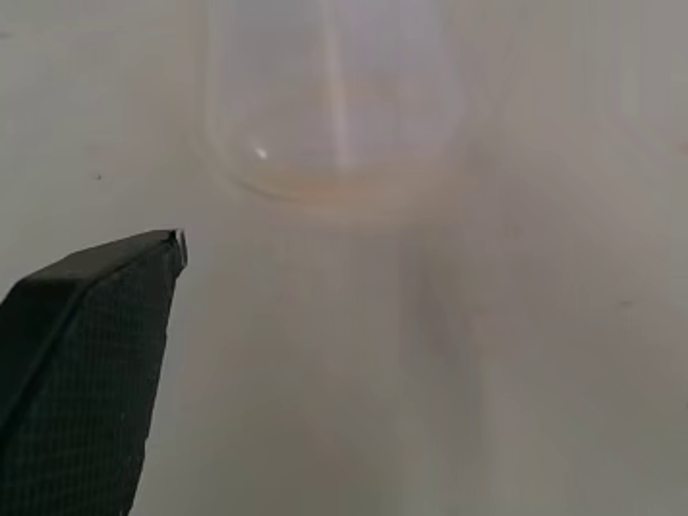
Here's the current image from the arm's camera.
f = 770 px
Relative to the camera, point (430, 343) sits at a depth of 21.3 centimetres.
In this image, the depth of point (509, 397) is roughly 20.0 centimetres.
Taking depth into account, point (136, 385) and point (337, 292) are 14.0 centimetres apart.
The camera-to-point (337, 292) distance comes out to 22.6 centimetres.
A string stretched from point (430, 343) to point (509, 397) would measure 2.7 centimetres.
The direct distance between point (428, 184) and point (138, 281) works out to 19.0 centimetres.
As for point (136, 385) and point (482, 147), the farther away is point (482, 147).
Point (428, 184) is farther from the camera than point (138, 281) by 18.0 centimetres.
